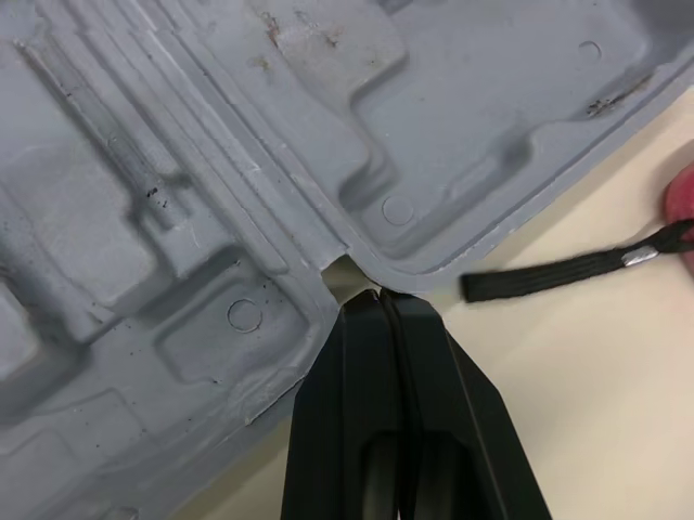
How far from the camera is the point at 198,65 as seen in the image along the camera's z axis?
97 mm

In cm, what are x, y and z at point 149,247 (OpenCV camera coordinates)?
(-4.4, -0.4, 9.5)

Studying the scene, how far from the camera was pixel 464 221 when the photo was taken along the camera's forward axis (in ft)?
0.34

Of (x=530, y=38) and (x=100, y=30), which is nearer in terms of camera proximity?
(x=100, y=30)

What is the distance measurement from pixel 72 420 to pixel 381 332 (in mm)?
83

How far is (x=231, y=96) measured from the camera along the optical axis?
3.82 inches

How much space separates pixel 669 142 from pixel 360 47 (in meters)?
0.09

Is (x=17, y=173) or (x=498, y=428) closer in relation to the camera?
(x=498, y=428)

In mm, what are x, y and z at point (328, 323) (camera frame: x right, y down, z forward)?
(-4, 13, 90)

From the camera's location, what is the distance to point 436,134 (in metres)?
0.12

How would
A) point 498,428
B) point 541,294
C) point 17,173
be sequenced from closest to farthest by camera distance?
point 498,428 < point 17,173 < point 541,294

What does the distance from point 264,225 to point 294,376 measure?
0.111 feet

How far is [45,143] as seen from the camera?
0.302 ft

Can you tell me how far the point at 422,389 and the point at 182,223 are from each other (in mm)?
66

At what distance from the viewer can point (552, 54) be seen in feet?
0.40

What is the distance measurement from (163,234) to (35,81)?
1.69 inches

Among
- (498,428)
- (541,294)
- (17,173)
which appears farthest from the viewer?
(541,294)

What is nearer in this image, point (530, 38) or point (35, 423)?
point (35, 423)

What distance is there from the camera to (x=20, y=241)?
9.1 centimetres

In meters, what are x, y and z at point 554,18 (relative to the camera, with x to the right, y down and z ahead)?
(0.061, -0.071, 0.121)

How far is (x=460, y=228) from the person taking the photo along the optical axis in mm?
104

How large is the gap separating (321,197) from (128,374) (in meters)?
0.07

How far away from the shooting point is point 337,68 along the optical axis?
0.354 ft
